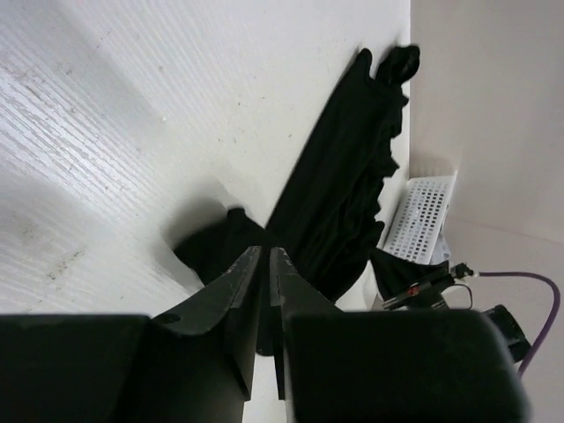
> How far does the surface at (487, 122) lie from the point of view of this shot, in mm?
668 mm
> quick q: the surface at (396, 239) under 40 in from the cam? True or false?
true
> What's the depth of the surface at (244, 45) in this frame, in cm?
21.9 cm
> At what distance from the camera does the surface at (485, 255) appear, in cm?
92.7 cm
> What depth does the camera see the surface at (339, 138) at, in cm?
38.2 cm
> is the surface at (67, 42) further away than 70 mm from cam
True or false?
true
